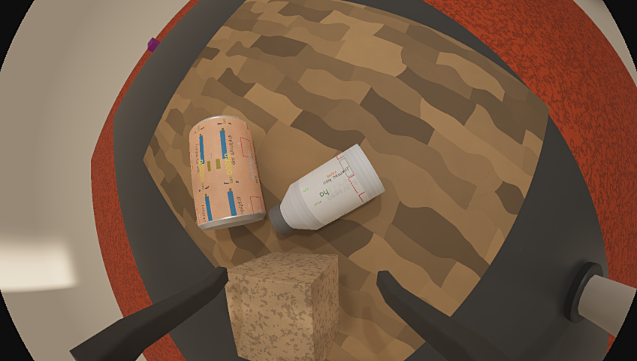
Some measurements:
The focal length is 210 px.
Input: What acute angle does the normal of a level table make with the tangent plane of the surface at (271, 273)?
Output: around 0 deg
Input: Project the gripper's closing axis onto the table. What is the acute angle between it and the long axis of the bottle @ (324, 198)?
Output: around 29 deg
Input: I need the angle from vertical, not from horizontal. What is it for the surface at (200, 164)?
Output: around 88 deg
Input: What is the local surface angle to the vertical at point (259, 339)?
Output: around 90 deg
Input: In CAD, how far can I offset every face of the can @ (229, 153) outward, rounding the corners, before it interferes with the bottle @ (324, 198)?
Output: around 0.8 cm
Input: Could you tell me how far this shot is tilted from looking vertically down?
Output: around 18 deg
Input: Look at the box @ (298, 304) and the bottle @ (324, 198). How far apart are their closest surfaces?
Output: around 2.3 cm
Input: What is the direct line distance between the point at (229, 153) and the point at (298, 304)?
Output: around 14.3 cm
